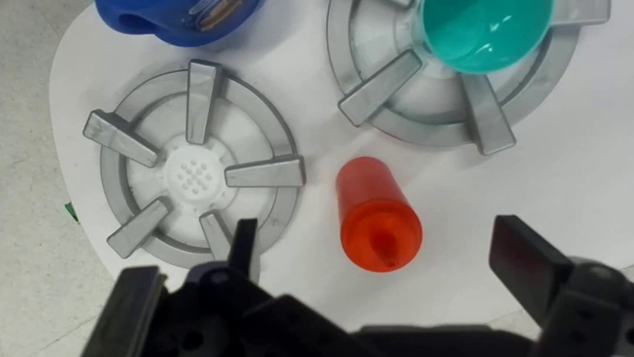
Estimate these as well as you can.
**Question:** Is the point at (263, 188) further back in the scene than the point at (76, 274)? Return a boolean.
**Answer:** False

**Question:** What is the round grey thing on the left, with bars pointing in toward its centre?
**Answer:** A toy stove burner

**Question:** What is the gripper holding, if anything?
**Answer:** Nothing

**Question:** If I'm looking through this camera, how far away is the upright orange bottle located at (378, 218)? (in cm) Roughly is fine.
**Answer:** 18 centimeters.

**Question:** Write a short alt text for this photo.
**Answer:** A robot gripper above a white toy stovetop with two grey burners and a few colourful items on it.

